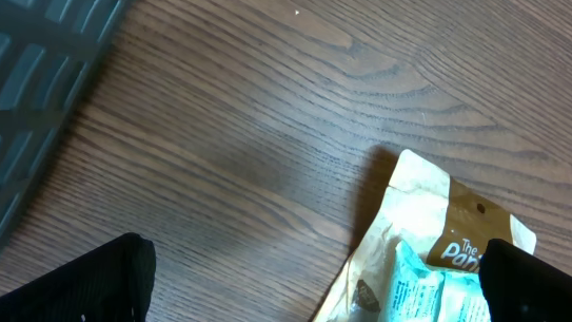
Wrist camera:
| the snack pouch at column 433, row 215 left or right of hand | right |
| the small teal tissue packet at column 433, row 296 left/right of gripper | right |
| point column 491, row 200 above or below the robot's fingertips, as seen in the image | above |
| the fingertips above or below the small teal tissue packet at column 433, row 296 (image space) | above |
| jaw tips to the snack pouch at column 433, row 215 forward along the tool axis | 102 millimetres |
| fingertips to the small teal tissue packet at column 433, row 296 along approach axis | 65 millimetres |
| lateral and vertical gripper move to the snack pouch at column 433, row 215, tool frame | right 77 millimetres; down 71 millimetres |
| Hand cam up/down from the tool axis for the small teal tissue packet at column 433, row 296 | down |
